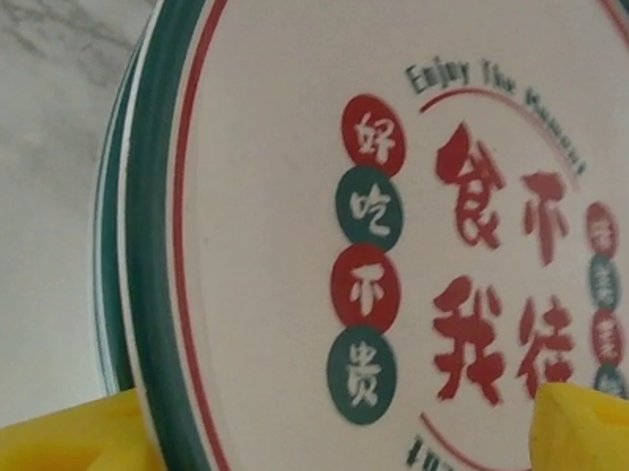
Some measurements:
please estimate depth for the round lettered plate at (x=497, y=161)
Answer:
5.8 in.
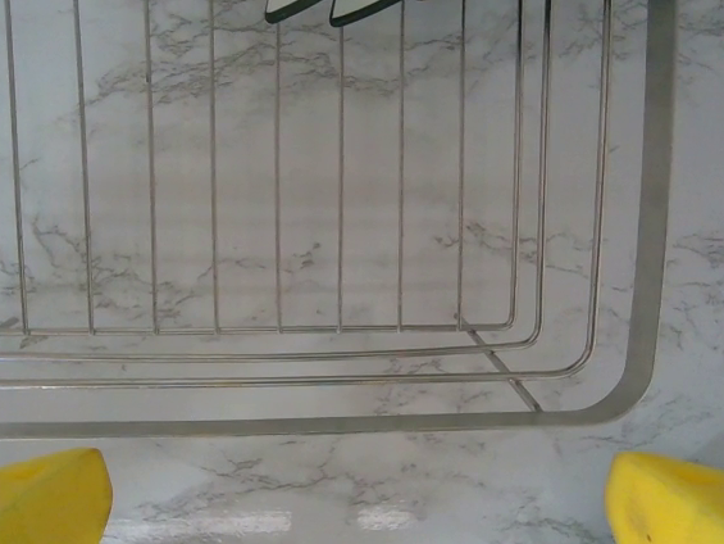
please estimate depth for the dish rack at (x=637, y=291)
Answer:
7.1 in.
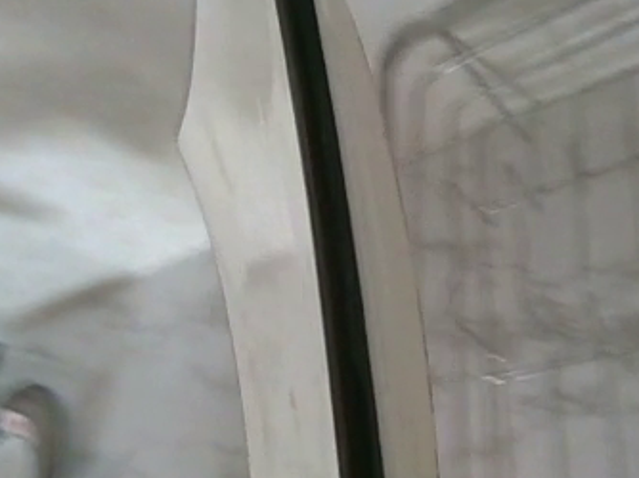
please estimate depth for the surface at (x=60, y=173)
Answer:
23.3 in.
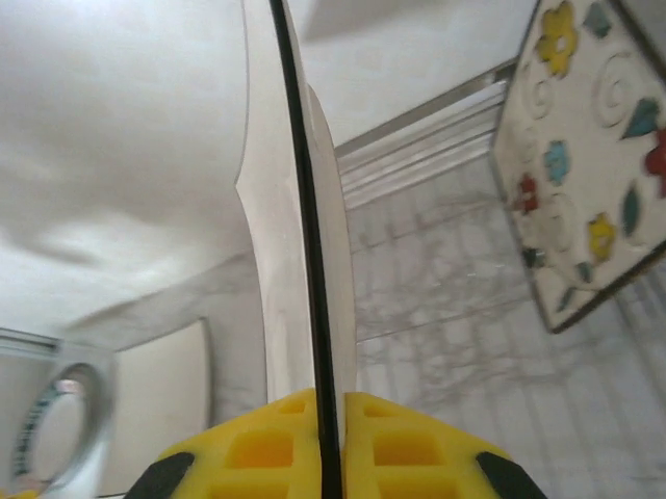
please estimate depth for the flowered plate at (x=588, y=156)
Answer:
10.8 in.
